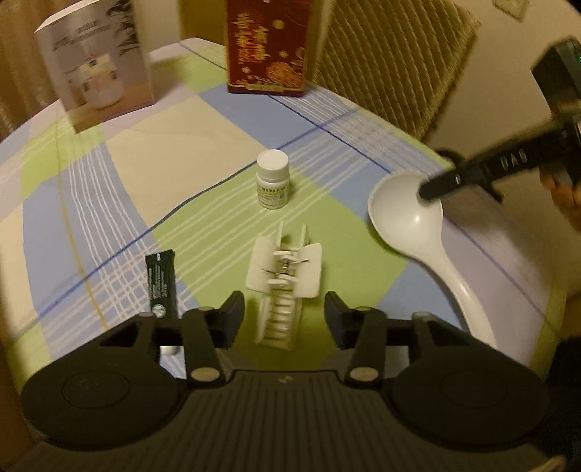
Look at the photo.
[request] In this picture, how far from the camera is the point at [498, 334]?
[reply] Roughly 17.5 cm from the viewpoint.
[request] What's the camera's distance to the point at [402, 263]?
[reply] Close to 21.1 cm.
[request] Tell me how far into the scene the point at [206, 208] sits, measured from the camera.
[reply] 22.8 cm or so.
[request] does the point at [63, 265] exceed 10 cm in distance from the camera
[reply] Yes
